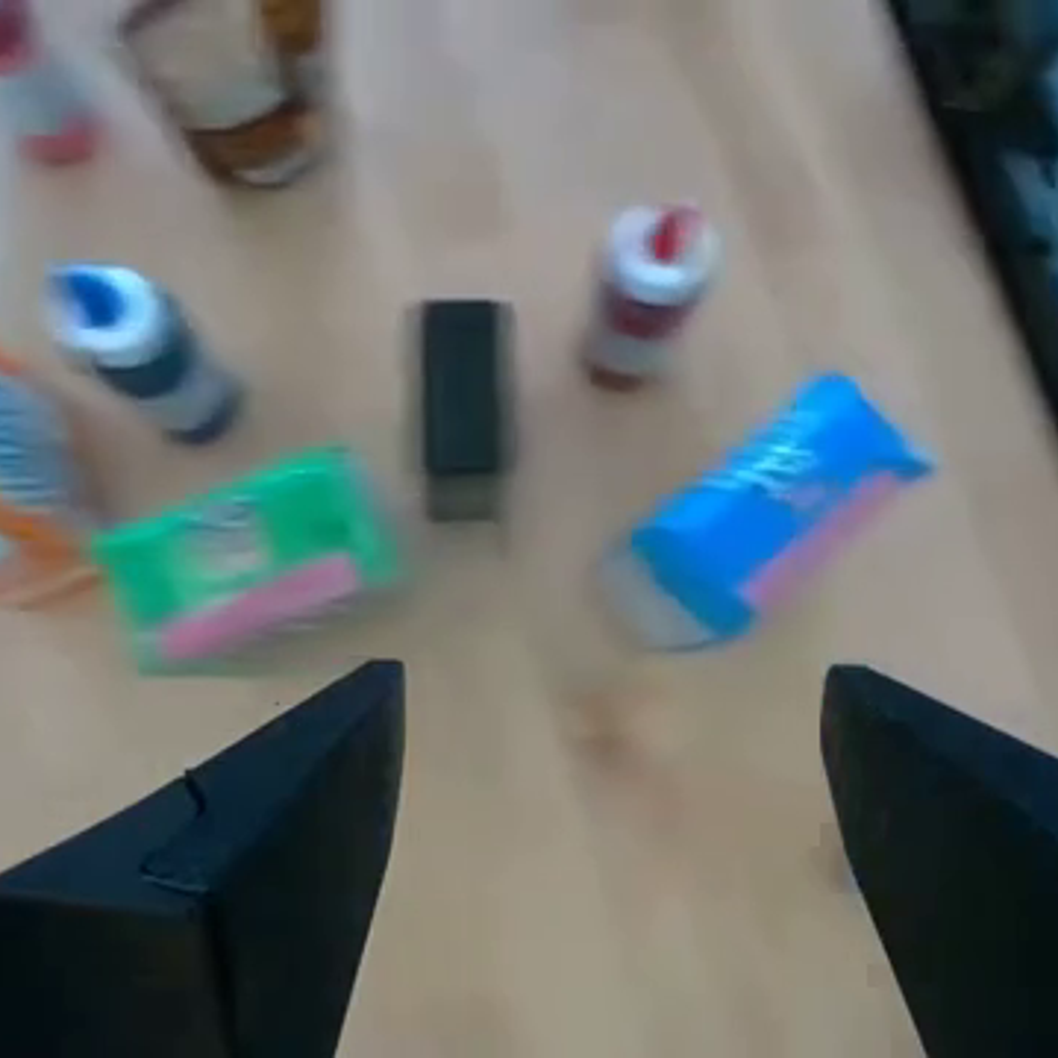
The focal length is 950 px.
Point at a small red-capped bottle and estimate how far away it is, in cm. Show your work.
Pixel: (662, 239)
Endpoints: (599, 288), (695, 304)
Apparent size = √((695 - 599)² + (304 - 288)²) = 97 px
Actual size ≈ 3.2 cm
Depth = focal length × actual size / apparent size = 950 × 3.2 / 97 = 31.3 cm
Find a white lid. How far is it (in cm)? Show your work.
Pixel: (107, 298)
Endpoints: (51, 315), (168, 315)
Apparent size = 168 - 51 = 117 px
Actual size ≈ 3.3 cm
Depth = focal length × actual size / apparent size = 950 × 3.3 / 117 = 26.8 cm
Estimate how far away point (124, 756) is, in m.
0.354
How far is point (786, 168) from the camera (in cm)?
40.7
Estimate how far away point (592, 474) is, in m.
0.381
